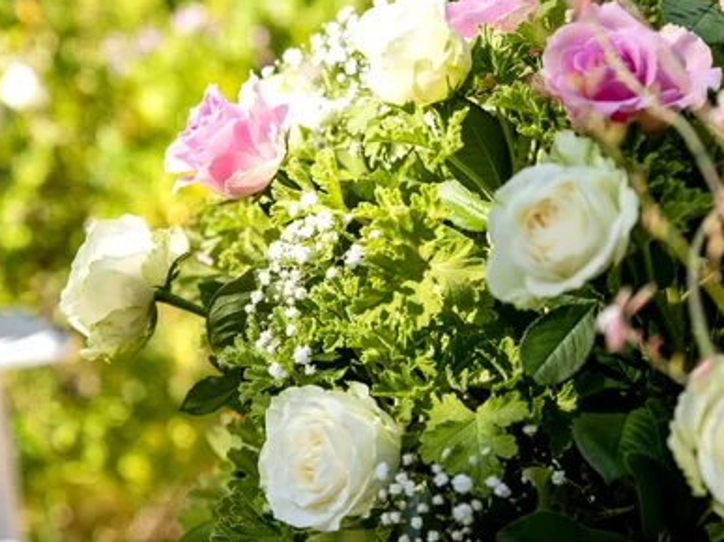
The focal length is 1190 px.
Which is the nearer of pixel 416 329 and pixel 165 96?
pixel 416 329

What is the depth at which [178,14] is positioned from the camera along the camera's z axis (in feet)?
10.3

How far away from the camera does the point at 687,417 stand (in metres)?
0.62

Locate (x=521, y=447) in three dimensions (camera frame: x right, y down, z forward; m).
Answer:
(0.11, 0.12, 0.80)

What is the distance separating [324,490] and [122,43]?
2668mm

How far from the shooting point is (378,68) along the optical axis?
790 mm

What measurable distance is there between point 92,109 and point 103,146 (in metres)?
0.18

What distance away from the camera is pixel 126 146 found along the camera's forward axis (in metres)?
3.16

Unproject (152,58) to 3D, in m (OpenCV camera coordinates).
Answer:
(-0.54, -0.55, 3.10)

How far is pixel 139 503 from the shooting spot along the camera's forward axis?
125 inches

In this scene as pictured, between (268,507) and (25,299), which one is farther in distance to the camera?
(25,299)

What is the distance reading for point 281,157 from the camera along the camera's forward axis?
875 mm

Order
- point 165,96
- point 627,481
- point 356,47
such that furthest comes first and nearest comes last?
1. point 165,96
2. point 356,47
3. point 627,481

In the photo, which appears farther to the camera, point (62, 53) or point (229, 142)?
point (62, 53)

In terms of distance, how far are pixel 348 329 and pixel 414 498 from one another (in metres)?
0.12

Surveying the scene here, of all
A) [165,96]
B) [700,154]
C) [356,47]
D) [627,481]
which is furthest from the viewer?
[165,96]

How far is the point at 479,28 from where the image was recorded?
0.84 metres

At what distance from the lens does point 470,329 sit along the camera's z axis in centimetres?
78

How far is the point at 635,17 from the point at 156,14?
2708 millimetres

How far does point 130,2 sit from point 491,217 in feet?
9.11

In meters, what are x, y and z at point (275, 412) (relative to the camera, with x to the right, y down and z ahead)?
(-0.06, 0.09, 0.79)

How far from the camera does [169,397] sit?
3100mm

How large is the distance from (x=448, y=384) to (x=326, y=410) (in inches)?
3.2
